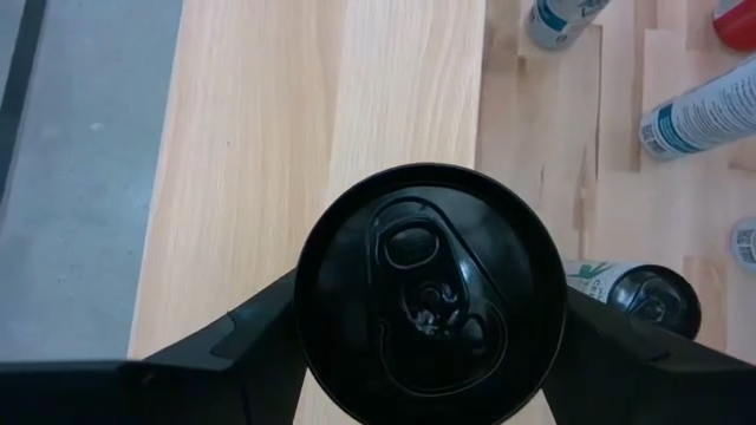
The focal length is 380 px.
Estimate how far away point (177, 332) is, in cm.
22.4
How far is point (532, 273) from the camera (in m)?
0.08
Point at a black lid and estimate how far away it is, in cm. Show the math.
Pixel: (431, 289)
Endpoints: (295, 293), (565, 293)
Size in the image = 565 - 295 = 270 px
Real size ≈ 5.8 cm
Depth = focal length * real size / size in the image = 380 * 5.8 / 270 = 8.2 cm
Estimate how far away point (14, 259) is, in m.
1.21
